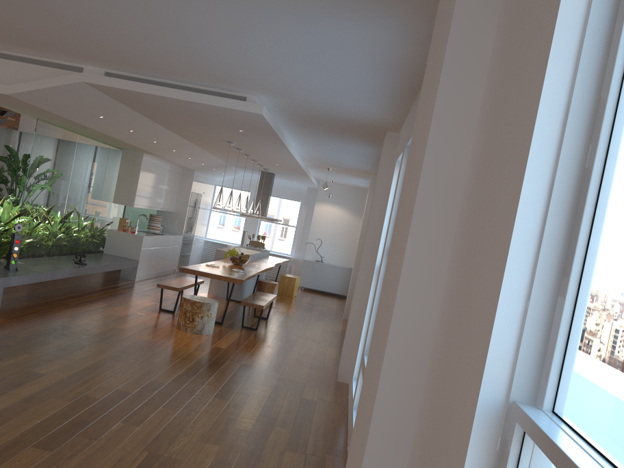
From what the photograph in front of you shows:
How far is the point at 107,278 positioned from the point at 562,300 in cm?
1000

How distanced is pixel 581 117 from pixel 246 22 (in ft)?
9.57

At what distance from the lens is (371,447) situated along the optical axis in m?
1.74

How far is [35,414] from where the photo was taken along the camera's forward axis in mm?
3969

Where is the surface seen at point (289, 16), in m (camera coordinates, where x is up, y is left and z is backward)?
(1.22, 0.13, -3.42)

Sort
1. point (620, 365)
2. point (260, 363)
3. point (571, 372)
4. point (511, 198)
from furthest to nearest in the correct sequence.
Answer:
point (260, 363), point (511, 198), point (571, 372), point (620, 365)

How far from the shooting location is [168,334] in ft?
23.1

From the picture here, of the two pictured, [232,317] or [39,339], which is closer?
[39,339]

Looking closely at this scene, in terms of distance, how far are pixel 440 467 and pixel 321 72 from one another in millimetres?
3628

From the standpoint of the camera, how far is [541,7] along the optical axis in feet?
4.06

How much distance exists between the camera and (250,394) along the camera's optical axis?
5.37 meters

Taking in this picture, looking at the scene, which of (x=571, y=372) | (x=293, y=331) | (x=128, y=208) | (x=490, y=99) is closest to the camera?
(x=571, y=372)

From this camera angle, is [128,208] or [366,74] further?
[128,208]

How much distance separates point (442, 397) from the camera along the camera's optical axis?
4.72 feet

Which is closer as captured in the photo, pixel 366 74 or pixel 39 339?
pixel 366 74

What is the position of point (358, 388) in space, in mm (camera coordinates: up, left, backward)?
(-1239, -376, -4866)

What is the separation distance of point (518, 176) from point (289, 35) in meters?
2.91

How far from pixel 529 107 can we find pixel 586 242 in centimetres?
29

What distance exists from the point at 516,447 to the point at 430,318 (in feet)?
2.21

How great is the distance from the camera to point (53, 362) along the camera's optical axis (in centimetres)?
513

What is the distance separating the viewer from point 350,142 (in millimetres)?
7734

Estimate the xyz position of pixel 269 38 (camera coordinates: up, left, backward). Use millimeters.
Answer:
(1256, 276, -3911)

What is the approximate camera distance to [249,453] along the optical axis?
404cm
